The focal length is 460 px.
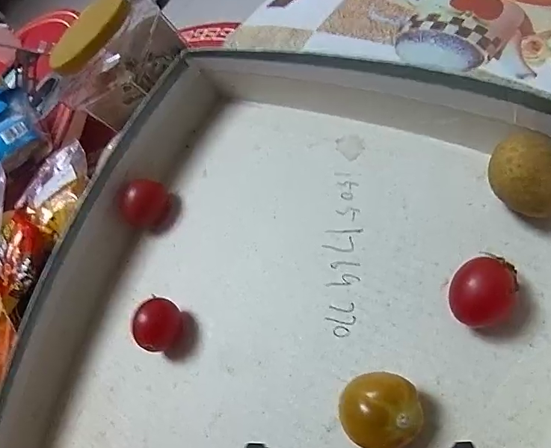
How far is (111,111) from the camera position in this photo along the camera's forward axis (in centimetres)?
49.0

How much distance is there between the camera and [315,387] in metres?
0.140

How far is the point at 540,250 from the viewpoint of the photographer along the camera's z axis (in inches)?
5.01

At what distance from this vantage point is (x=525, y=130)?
12.9 centimetres

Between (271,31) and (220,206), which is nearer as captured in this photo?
(220,206)

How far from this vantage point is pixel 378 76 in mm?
154

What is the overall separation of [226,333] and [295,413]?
0.135 feet

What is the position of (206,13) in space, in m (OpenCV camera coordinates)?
(-0.252, -0.718, 1.436)

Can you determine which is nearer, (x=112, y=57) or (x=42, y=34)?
(x=112, y=57)

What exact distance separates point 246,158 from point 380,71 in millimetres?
72

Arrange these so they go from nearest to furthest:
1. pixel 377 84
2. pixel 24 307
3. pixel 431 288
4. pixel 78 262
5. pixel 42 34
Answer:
pixel 431 288, pixel 377 84, pixel 78 262, pixel 24 307, pixel 42 34

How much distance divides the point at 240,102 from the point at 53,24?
3.149 ft

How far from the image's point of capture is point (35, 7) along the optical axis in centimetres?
295.0

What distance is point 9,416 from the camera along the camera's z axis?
0.577ft

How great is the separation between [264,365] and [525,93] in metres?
0.122

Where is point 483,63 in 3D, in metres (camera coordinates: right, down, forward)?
(0.083, -0.073, 0.175)

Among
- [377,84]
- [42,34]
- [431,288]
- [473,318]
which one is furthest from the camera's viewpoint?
[42,34]

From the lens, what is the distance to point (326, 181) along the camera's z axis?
0.574 ft

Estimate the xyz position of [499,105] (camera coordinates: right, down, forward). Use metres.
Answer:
(0.067, -0.041, 0.130)

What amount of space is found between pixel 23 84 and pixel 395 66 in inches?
26.69

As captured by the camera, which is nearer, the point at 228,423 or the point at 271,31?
the point at 228,423

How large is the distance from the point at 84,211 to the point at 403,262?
0.137 m

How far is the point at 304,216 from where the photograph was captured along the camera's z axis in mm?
172
